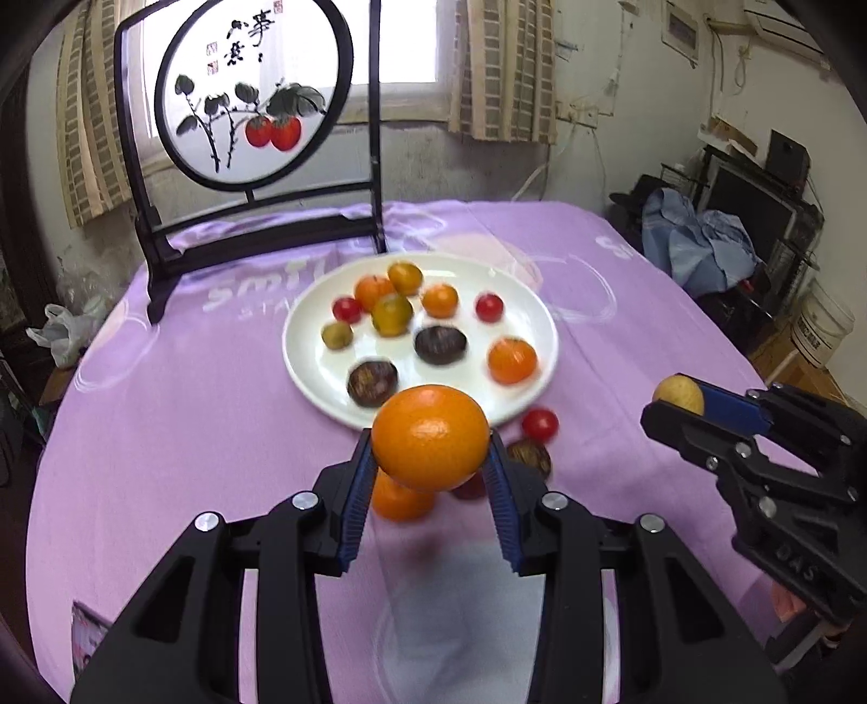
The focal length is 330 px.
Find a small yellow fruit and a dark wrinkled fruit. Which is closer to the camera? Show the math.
Small yellow fruit: at (678, 389), depth ≈ 11.2 cm
Dark wrinkled fruit: at (371, 382), depth ≈ 25.5 cm
Depths: 11.2 < 25.5
Closer: small yellow fruit
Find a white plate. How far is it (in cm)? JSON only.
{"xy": [317, 370], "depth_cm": 28.6}
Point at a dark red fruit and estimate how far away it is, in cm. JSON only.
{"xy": [540, 424], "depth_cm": 23.9}
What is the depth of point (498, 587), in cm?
17.3
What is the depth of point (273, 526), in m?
0.067
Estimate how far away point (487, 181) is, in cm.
103.1
